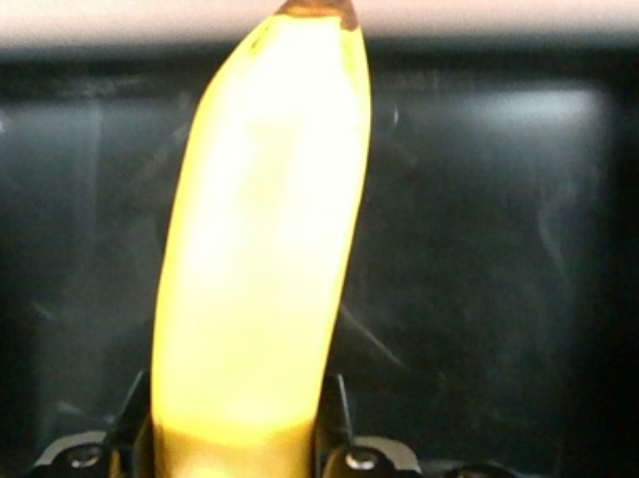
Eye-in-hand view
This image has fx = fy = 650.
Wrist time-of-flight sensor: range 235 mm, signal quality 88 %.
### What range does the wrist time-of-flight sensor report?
235 mm.

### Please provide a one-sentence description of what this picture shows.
A brightly lit yellow banana with a brown tip stands upright between the black jaws of a gripper, in front of a dark, scuffed surface with a pale pinkish band at the top.

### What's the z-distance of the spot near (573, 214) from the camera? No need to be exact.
10 inches

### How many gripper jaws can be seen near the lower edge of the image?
Two gripper jaws are visible.

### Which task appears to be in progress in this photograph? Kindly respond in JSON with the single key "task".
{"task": "grasping or holding a banana with the gripper"}

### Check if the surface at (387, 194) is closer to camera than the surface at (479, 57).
nope

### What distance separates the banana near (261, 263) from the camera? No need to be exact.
5 inches

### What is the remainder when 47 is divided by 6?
The remainder is 5.

